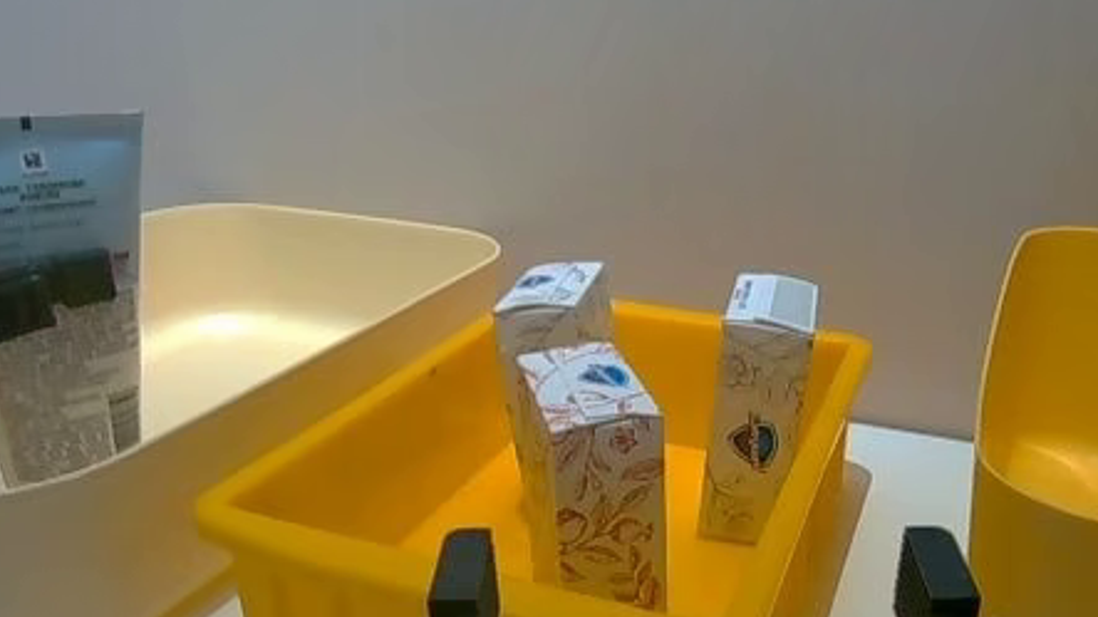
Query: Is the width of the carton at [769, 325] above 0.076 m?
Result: No
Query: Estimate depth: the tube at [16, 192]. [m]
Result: Approx. 0.352 m
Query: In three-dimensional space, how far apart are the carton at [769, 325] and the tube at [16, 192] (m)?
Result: Approx. 0.282 m
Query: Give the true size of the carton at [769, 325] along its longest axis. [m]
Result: Approx. 0.112 m
